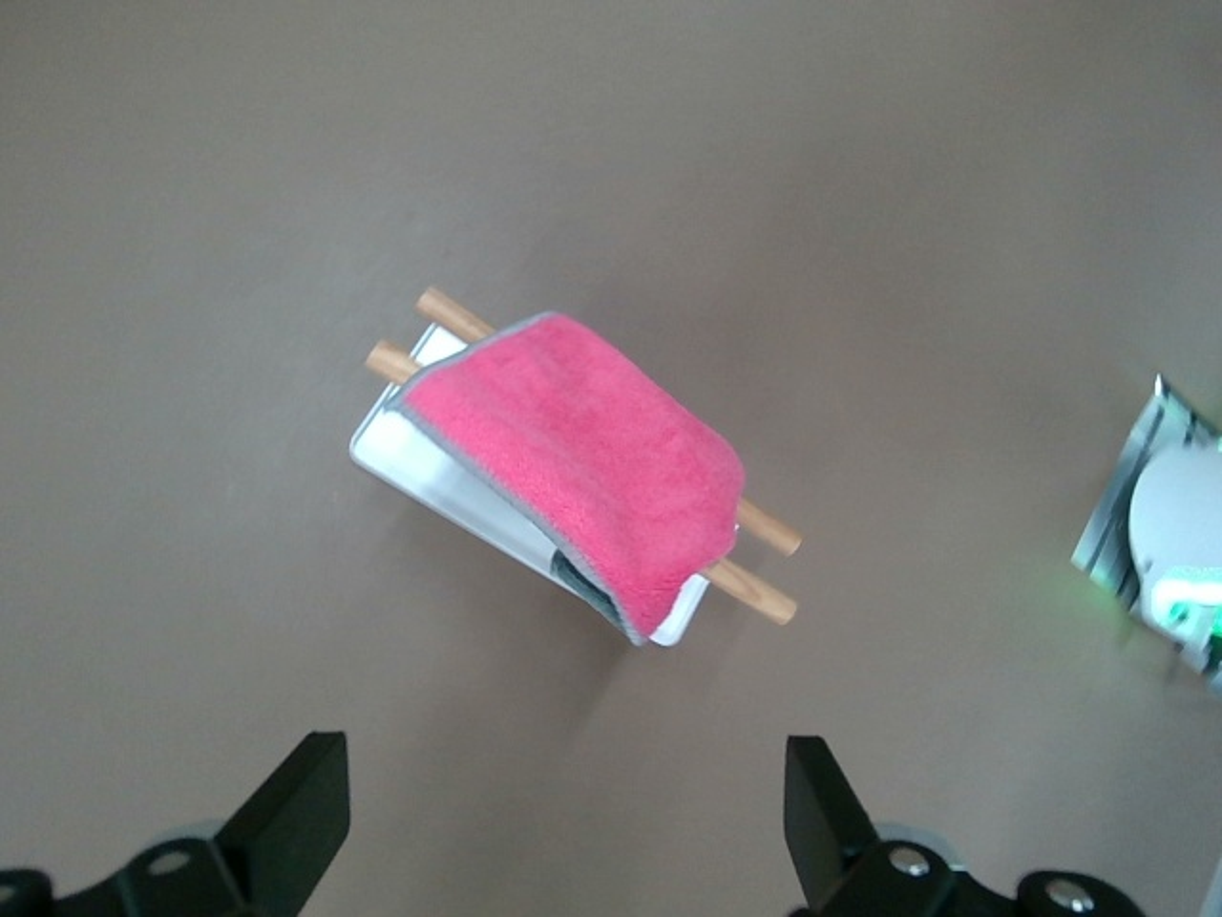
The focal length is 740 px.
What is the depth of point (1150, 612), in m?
0.602
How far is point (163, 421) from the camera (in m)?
0.413
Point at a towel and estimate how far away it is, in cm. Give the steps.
Location: (541, 409)
Opposite edges: (481, 342), (704, 567)
Size in pixels = √((704 - 481)² + (567 - 342)²) = 317 px
True size ≈ 15.0 cm
Distance = focal length · true size / size in pixels = 740 · 15.0 / 317 = 35.0 cm
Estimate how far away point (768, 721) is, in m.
0.505
